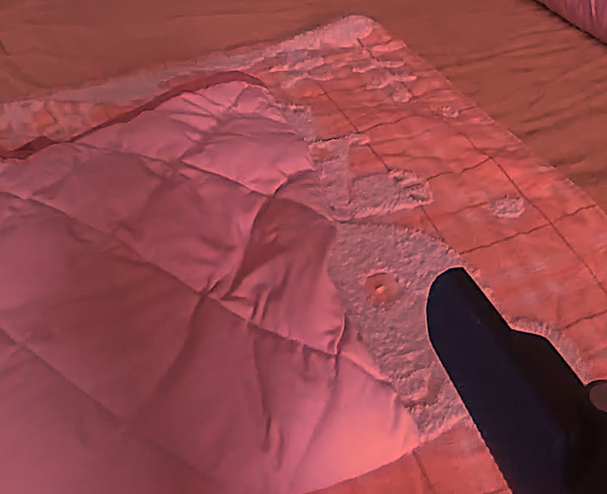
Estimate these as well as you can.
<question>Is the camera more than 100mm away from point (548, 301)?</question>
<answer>yes</answer>
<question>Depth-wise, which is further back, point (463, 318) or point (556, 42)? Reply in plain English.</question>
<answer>Probably point (556, 42).</answer>
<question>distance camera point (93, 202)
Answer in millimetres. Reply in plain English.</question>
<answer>319mm, roughly.</answer>
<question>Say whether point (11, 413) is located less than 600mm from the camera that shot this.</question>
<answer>yes</answer>
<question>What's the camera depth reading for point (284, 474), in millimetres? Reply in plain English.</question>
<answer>Maybe 246mm.</answer>
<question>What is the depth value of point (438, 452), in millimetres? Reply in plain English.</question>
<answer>280mm.</answer>
